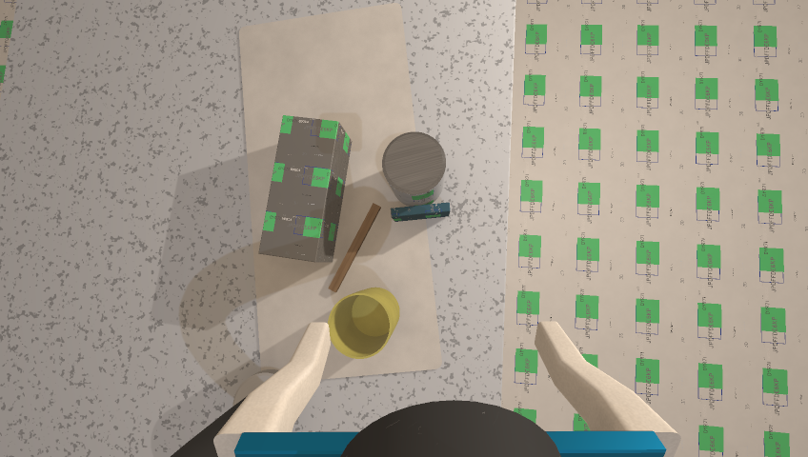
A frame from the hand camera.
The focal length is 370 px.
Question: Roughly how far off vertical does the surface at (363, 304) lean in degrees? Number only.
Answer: 90

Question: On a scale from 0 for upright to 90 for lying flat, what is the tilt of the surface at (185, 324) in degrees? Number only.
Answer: 90

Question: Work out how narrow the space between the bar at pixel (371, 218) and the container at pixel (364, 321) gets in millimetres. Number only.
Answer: 27

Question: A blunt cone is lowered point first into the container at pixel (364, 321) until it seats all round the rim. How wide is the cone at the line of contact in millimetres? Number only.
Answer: 67

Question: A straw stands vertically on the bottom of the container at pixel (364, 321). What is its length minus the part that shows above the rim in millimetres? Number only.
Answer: 108

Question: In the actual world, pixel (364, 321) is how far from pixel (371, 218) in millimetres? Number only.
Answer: 144

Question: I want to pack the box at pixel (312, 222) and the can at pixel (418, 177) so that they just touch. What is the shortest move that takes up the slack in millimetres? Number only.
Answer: 68

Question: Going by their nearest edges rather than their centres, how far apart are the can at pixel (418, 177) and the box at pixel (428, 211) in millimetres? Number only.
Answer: 4

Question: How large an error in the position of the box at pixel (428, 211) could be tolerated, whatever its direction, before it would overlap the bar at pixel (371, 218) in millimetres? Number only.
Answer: 21

